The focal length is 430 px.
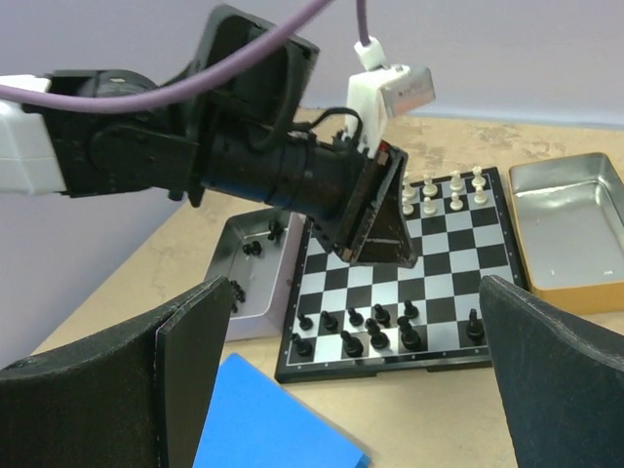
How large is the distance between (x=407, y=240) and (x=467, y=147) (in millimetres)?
335

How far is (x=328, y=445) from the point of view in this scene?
39.5cm

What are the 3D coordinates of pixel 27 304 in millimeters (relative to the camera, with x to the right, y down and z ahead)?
(-443, 111, 709)

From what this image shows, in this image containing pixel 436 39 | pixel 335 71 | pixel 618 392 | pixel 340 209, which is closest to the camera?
pixel 618 392

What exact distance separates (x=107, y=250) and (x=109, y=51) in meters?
0.328

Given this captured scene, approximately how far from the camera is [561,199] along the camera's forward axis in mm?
494

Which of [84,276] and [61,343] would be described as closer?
[61,343]

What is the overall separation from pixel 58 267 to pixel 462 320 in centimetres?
64.0

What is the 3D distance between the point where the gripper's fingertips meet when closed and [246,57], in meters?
0.155

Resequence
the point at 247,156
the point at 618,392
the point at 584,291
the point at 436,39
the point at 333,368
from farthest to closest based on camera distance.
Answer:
the point at 436,39
the point at 333,368
the point at 584,291
the point at 247,156
the point at 618,392

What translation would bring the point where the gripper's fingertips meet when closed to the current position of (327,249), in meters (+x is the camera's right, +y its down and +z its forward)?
(-0.002, -0.005, 0.193)

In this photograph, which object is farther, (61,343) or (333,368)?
(61,343)

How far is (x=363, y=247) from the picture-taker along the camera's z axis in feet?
1.119

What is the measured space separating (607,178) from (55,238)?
31.38 inches

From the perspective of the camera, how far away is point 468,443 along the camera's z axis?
360 mm

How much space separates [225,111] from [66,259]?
586 millimetres

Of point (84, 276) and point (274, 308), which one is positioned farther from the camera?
point (84, 276)

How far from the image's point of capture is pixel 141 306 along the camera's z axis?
671mm

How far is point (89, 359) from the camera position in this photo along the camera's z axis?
81mm

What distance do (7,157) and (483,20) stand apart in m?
0.586

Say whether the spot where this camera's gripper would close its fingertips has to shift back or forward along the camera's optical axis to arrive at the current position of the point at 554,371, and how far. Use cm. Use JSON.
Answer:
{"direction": "back", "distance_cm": 6.1}

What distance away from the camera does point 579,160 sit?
18.86 inches

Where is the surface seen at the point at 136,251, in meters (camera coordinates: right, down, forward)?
(-0.306, 0.031, 0.784)

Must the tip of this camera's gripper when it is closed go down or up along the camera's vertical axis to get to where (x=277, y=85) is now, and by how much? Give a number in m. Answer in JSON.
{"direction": "up", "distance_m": 0.109}

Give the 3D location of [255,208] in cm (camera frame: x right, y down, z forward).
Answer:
(-9.3, -4.3, 73.3)

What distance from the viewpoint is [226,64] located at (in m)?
0.240

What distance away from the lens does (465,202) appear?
0.534 m
